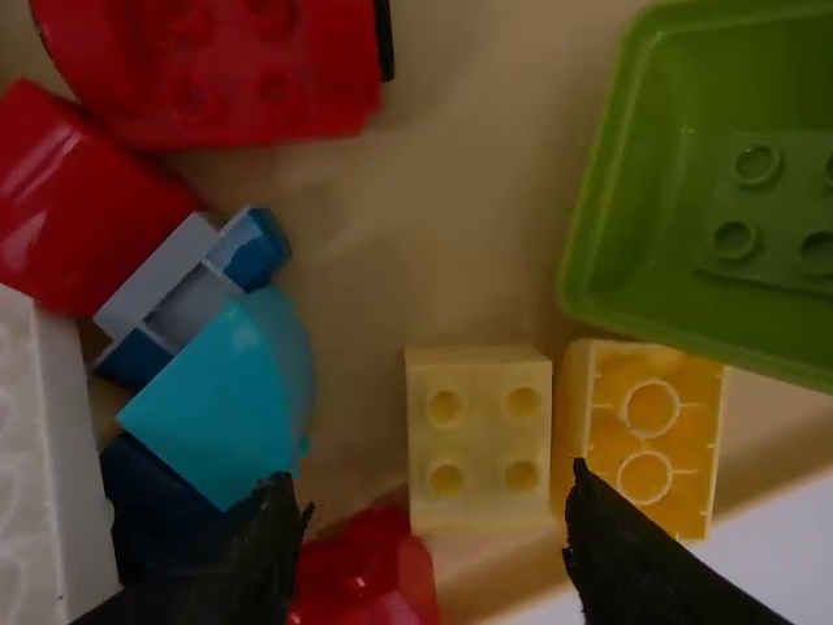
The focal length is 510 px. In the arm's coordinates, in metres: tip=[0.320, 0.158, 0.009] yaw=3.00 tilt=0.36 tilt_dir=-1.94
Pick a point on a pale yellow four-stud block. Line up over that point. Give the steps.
Pale yellow four-stud block: at (478, 436)
Spot straight below the gripper: (422, 463)
Gap right in the image ≈ 0.012 m
Gap up in the image ≈ 0.006 m
Image right, in the arm's axes = (cos(yaw), sin(yaw)) = (cos(3.00), sin(3.00)) = (-0.990, 0.141)
Image up, in the arm's axes = (-sin(yaw), cos(yaw)) = (-0.141, -0.990)
Move = gap right · image right + gap up · image up = 0.012 · (-0.990, 0.141) + 0.006 · (-0.141, -0.990) = (-0.013, -0.004) m
Goal = tip + move = (0.320, 0.158) + (-0.013, -0.004) = (0.307, 0.154) m
Distance to move = √((-0.013)² + (-0.004)²) = 0.014 m
Lined up already (within 0.02 m)? 0.014 < 0.02, so yes
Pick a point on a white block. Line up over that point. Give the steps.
White block: at (46, 456)
Spot straight below the gripper: (422, 463)
Gap right in the image ≈ -0.067 m
Gap up in the image ≈ 0.012 m
Image right, in the arm's axes = (cos(yaw), sin(yaw)) = (cos(3.00), sin(3.00)) = (-0.990, 0.141)
Image up, in the arm's axes = (-sin(yaw), cos(yaw)) = (-0.141, -0.990)
Move = gap right · image right + gap up · image up = -0.067 · (-0.990, 0.141) + 0.012 · (-0.141, -0.990) = (0.065, -0.021) m
Goal = tip + move = (0.320, 0.158) + (0.065, -0.021) = (0.385, 0.137) m
Distance to move = √(0.065² + (-0.021)²) = 0.068 m
Lined up already (within 0.02 m)? 0.068 ≥ 0.02, so no
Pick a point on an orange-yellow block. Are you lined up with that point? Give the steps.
Orange-yellow block: at (647, 436)
Spot straight below the gripper: (422, 463)
Gap right in the image ≈ 0.051 m
Gap up in the image ≈ 0.005 m
Image right, in the arm's axes = (cos(yaw), sin(yaw)) = (cos(3.00), sin(3.00)) = (-0.990, 0.141)
Image up, in the arm's axes = (-sin(yaw), cos(yaw)) = (-0.141, -0.990)
Move = gap right · image right + gap up · image up = 0.051 · (-0.990, 0.141) + 0.005 · (-0.141, -0.990) = (-0.051, 0.002) m
Goal = tip + move = (0.320, 0.158) + (-0.051, 0.002) = (0.269, 0.160) m
Distance to move = √((-0.051)² + 0.002²) = 0.051 m
Lined up (within 0.02 m)? 0.051 ≥ 0.02, so no
